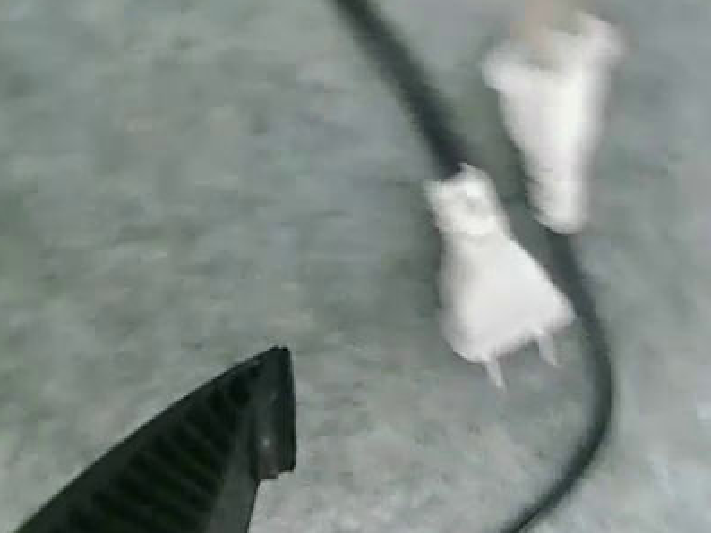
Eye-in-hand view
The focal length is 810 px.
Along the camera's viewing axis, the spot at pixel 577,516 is 25 cm out.
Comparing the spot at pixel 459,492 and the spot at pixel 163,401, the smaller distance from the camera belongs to the spot at pixel 163,401.
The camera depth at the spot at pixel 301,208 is 16 cm.
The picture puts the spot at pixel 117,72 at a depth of 13 cm.
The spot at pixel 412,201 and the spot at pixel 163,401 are 7 cm apart.
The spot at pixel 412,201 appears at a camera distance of 17 cm.
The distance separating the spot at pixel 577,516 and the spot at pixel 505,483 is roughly 4 cm.
